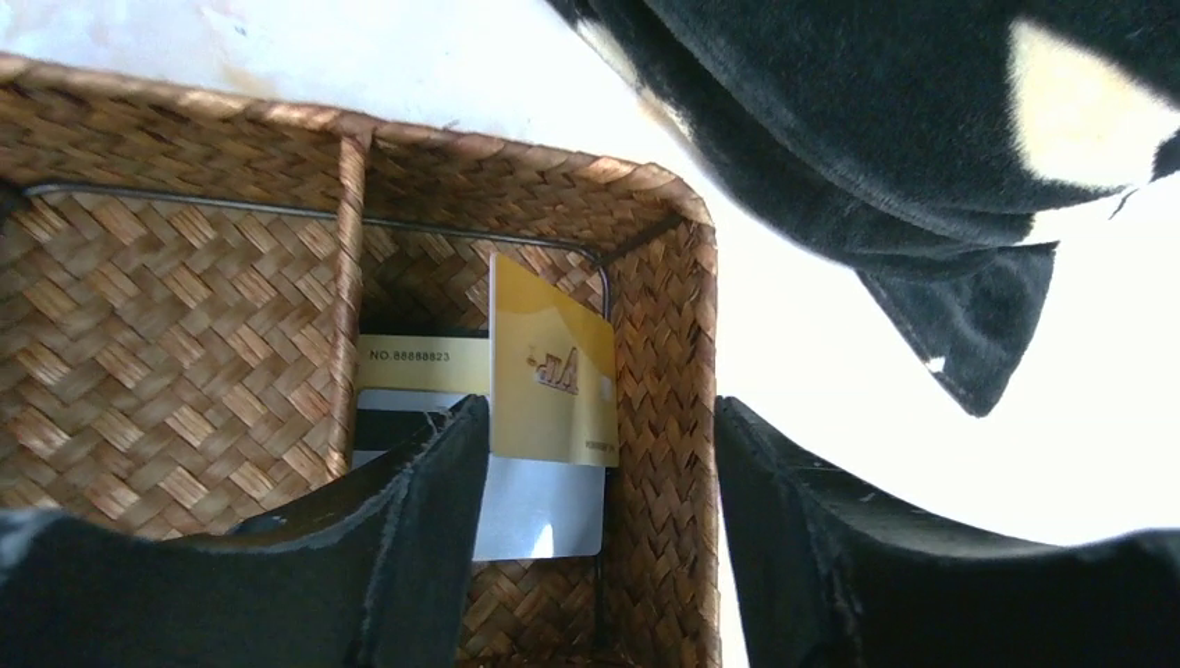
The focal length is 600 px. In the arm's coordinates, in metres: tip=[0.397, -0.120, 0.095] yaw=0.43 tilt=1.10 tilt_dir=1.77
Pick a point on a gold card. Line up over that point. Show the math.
Gold card: at (554, 411)
Spot straight below the gripper: (559, 416)
Gap right in the image ≈ 0.000 m
Gap up in the image ≈ 0.001 m
Image right, in the arm's axes = (cos(yaw), sin(yaw)) = (cos(0.43), sin(0.43)) = (0.909, 0.417)
Image up, in the arm's axes = (-sin(yaw), cos(yaw)) = (-0.417, 0.909)
Move = gap right × image right + gap up × image up = 0.000 × (0.909, 0.417) + 0.001 × (-0.417, 0.909) = (0.000, 0.001) m
Target = tip + move = (0.397, -0.120) + (0.000, 0.001) = (0.397, -0.119) m
Distance to move = √(0.000² + 0.001²) = 0.001 m
Lined up already (within 0.02 m)? 0.001 < 0.02, so yes
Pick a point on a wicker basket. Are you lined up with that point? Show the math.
Wicker basket: at (219, 205)
Spot straight below the gripper: (559, 416)
Gap right in the image ≈ -0.098 m
Gap up in the image ≈ 0.066 m
Image right, in the arm's axes = (cos(yaw), sin(yaw)) = (cos(0.43), sin(0.43)) = (0.909, 0.417)
Image up, in the arm's axes = (-sin(yaw), cos(yaw)) = (-0.417, 0.909)
Move = gap right × image right + gap up × image up = -0.098 × (0.909, 0.417) + 0.066 × (-0.417, 0.909) = (-0.117, 0.019) m
Target = tip + move = (0.397, -0.120) + (-0.117, 0.019) = (0.280, -0.101) m
Distance to move = √((-0.117)² + 0.019²) = 0.119 m
Lined up (within 0.02 m)? 0.119 ≥ 0.02, so no
